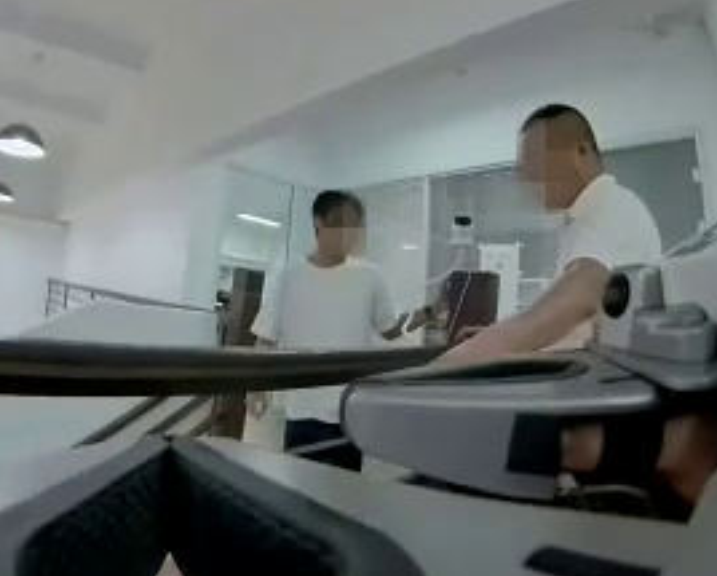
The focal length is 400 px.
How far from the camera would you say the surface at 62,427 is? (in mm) 1455 mm.
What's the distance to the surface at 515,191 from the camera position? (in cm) Estimated at 359 cm.
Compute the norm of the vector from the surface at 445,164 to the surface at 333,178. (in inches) About 47 in apart.
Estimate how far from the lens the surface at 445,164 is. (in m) 3.79 m.
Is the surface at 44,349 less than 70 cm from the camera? Yep.
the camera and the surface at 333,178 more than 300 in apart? Nope.
